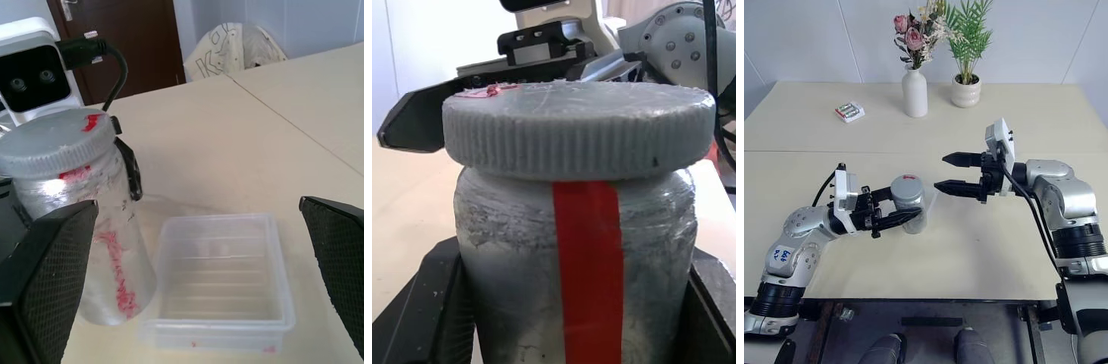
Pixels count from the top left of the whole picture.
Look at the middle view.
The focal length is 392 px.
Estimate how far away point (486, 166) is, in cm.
6.2
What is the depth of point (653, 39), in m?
0.233
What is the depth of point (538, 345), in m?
0.069
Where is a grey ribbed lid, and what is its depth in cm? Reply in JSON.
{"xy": [578, 126], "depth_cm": 5.6}
